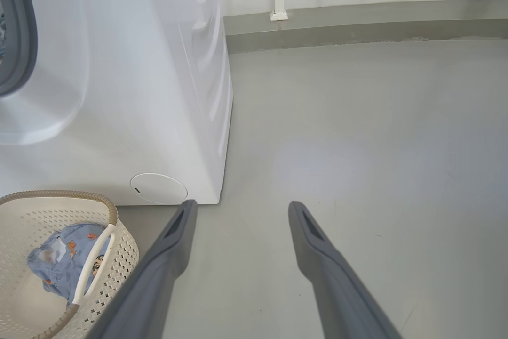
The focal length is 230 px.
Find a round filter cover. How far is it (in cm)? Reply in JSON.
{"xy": [159, 188], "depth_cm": 43.9}
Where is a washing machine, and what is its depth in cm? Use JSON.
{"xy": [145, 94], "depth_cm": 27.5}
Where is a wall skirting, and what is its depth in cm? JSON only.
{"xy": [357, 31], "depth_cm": 81.5}
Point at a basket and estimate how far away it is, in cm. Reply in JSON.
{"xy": [117, 263], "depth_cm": 34.3}
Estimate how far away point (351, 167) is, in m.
0.50
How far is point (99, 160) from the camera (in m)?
0.38
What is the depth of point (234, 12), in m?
0.94
